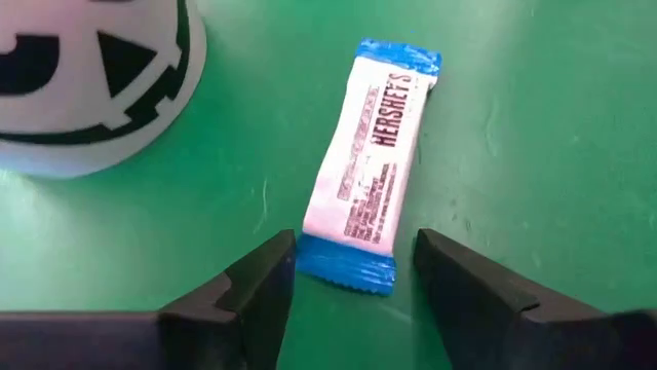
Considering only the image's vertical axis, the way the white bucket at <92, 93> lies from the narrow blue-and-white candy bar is up.
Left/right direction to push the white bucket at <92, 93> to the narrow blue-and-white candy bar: right.
